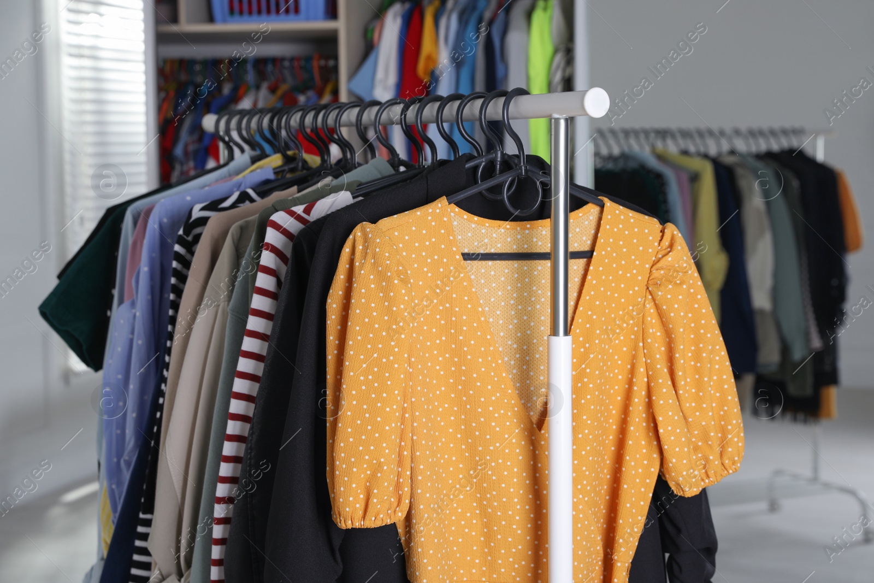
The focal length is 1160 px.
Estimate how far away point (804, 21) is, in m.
3.002
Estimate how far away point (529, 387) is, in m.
1.642
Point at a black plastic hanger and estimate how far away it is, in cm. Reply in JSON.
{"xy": [520, 175], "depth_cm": 159.7}
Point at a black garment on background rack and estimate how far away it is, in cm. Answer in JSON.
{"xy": [822, 254], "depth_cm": 284.3}
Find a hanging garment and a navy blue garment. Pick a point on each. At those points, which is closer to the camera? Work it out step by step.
Hanging garment: at (148, 329), depth ≈ 184.8 cm
Navy blue garment: at (734, 280), depth ≈ 282.0 cm
Comparison: 184.8 < 282.0
Closer to the camera: hanging garment
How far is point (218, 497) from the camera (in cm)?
162.2
